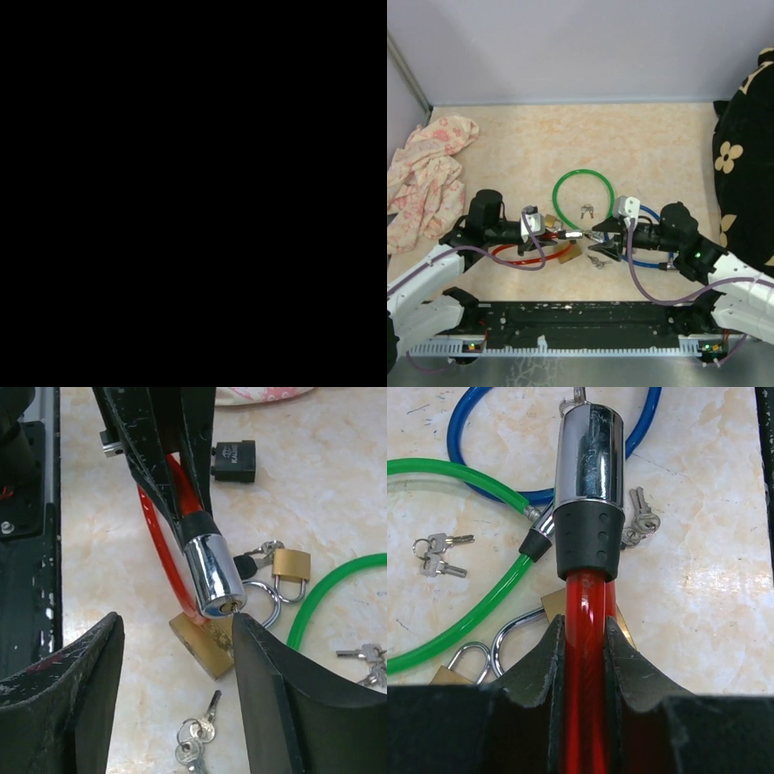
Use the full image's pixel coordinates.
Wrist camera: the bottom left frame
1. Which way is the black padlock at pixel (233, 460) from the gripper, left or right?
Right
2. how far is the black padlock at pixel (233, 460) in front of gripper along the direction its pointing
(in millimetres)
301 millimetres
